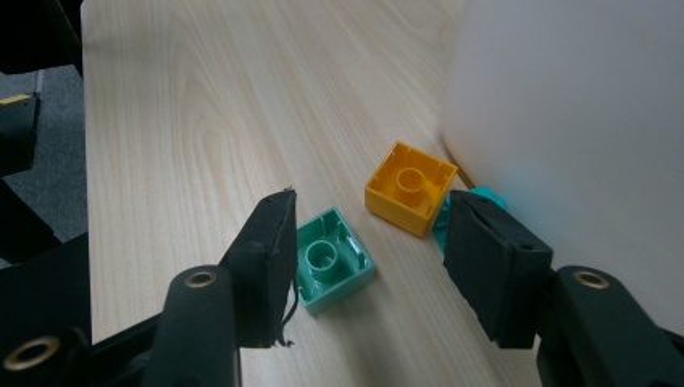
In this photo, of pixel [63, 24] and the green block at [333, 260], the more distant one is pixel [63, 24].
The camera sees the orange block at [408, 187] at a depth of 0.166 m.
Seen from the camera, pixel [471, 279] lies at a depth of 0.076 m.
